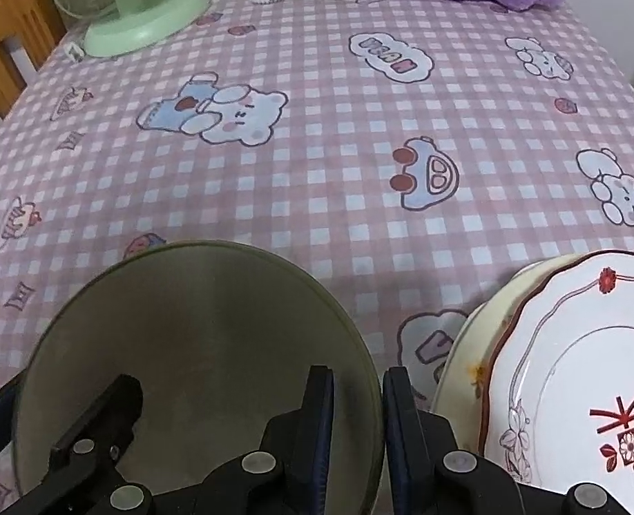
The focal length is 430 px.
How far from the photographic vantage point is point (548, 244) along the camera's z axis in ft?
0.80

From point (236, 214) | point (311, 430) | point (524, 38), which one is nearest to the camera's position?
point (311, 430)

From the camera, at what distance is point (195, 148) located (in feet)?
1.03

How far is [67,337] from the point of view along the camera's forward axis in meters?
0.14

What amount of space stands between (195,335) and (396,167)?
0.18m

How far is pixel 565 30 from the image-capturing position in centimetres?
39.0

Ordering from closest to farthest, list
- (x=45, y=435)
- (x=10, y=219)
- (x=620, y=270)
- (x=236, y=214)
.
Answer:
(x=45, y=435) → (x=620, y=270) → (x=236, y=214) → (x=10, y=219)

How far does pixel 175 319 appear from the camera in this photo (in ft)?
0.53

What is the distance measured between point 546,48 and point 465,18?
9.6 centimetres

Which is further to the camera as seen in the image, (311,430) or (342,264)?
(342,264)

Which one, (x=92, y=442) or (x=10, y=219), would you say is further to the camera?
(x=10, y=219)

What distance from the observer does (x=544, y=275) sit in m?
0.18

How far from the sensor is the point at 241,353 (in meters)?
0.16

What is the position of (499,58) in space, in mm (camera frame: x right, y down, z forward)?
(173, -196, 354)

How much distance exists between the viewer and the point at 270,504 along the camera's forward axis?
0.07 meters

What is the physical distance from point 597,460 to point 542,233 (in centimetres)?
14.9

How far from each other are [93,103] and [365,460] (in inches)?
16.37

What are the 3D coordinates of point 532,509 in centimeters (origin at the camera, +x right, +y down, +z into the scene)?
(4.1, 4.9, 6.4)

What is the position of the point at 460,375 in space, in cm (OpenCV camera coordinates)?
(6.1, 5.1, 16.9)

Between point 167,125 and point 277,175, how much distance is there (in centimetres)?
12.2

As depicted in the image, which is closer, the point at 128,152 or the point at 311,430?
the point at 311,430

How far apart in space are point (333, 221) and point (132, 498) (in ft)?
0.71

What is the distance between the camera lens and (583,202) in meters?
0.26
